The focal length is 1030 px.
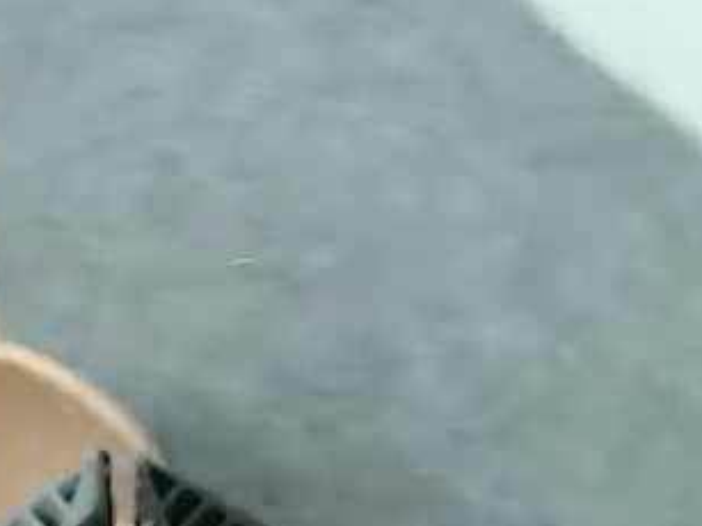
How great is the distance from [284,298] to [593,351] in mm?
89

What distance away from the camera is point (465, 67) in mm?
327

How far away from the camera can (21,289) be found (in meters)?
0.238

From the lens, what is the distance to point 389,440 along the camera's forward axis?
0.840 ft

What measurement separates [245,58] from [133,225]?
2.62 inches

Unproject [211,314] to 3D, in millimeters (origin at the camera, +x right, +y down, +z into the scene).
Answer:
(-34, 13, 253)

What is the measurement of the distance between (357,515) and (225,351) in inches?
2.00

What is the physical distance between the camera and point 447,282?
0.287 m

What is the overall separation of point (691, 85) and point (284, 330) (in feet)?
0.604

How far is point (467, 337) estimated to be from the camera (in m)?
0.281

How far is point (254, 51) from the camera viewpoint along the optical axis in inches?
11.76

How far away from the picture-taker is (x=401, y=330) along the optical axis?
0.896 feet

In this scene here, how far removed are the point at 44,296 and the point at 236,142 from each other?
0.071 m

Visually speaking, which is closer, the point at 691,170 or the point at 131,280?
the point at 131,280

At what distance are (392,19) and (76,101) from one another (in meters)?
0.105

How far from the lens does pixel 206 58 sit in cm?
29.1

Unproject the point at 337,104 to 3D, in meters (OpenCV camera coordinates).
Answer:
(-0.004, -0.045, 0.301)

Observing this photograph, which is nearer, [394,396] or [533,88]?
[394,396]

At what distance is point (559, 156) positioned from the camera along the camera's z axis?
324 mm

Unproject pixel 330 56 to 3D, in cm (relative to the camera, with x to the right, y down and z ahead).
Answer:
(-0.6, -6.0, 30.9)

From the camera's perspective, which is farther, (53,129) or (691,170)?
(691,170)
